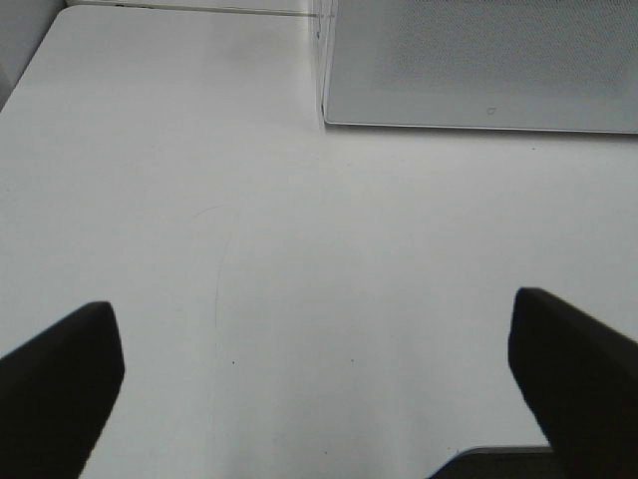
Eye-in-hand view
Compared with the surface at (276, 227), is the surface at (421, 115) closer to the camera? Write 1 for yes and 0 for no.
0

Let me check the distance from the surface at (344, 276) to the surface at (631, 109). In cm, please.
37.4

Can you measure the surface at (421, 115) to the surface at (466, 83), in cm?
5.6

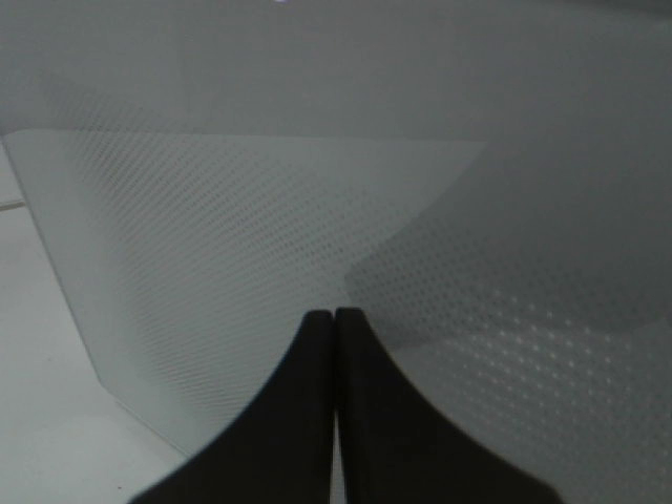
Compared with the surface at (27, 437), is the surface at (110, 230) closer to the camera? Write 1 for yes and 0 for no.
1

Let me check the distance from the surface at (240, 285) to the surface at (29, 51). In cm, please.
9.8

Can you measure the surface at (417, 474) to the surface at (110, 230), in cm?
16.4

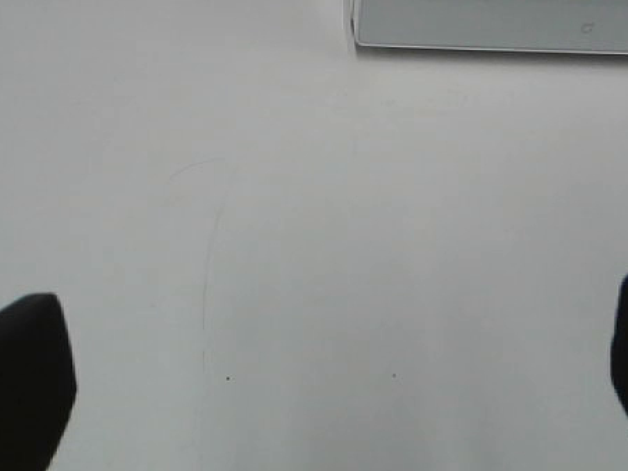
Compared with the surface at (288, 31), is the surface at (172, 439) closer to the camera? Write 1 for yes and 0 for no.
1

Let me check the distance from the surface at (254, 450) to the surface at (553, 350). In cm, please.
17.6

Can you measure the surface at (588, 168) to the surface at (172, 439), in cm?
32.4

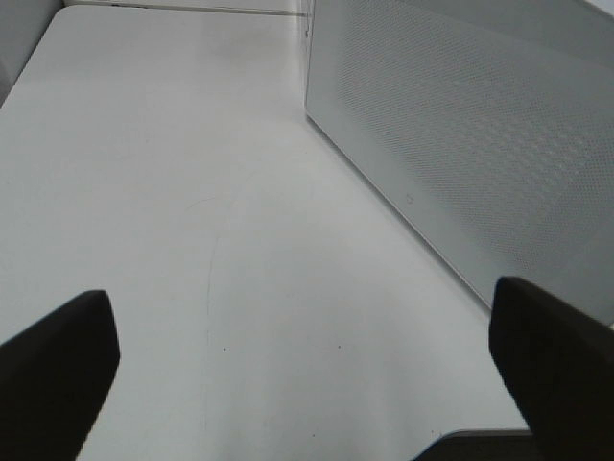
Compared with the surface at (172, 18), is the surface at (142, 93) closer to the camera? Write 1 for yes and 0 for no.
1

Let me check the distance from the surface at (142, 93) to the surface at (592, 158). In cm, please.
48.3

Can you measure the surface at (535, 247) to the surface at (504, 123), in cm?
8.9

